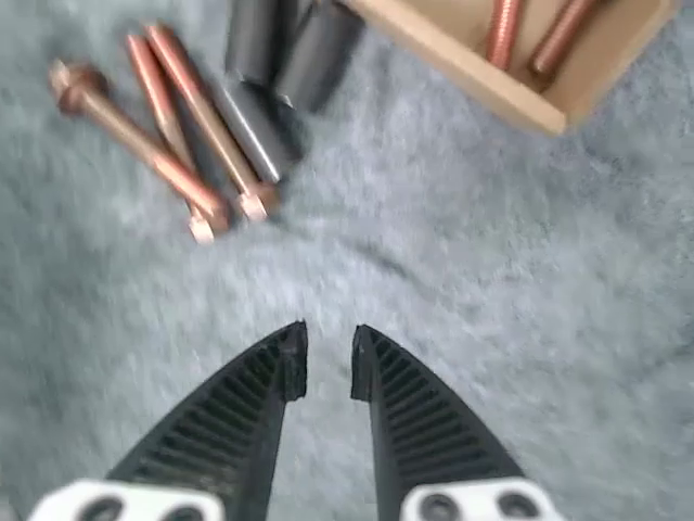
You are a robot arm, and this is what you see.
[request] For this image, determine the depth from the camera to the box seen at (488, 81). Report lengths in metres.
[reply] 0.153 metres.
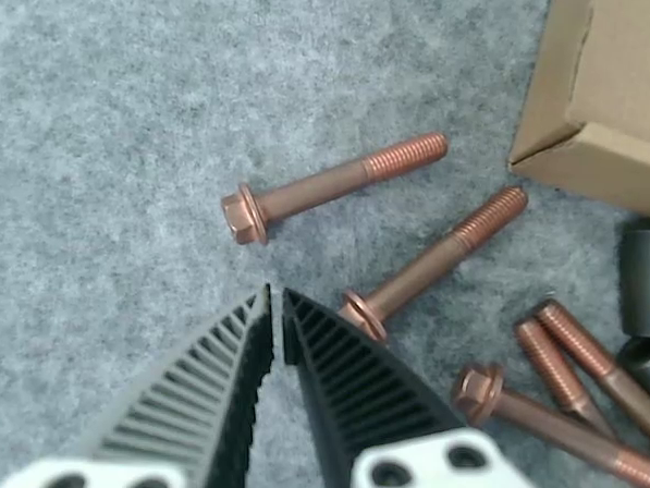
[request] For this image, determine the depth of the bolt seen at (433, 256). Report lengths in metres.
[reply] 0.150 metres.
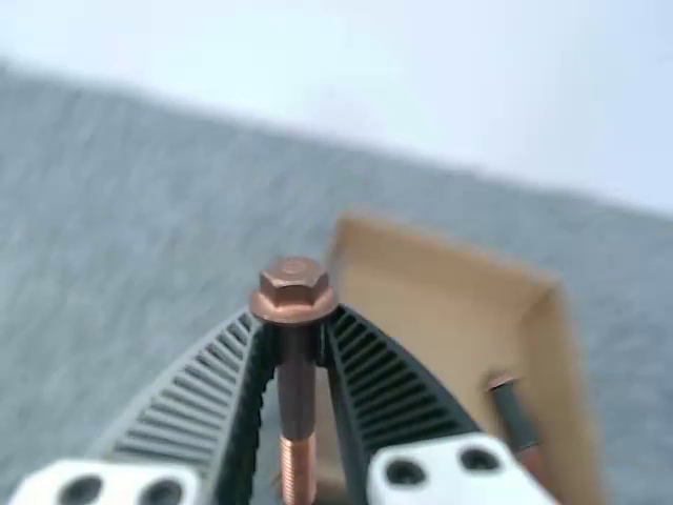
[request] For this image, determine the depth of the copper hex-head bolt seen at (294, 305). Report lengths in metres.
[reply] 0.110 metres.
